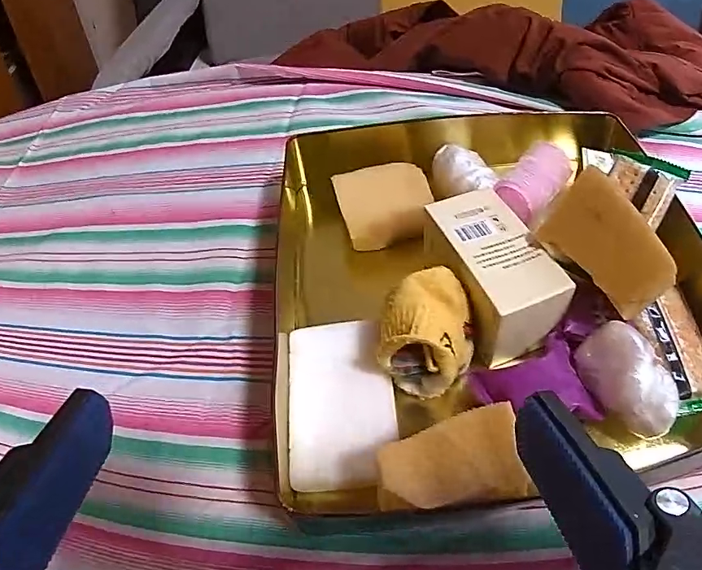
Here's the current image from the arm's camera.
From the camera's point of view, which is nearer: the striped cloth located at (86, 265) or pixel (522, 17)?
The striped cloth located at (86, 265).
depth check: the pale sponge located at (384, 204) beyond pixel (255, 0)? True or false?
False.
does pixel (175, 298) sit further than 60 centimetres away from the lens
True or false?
False.
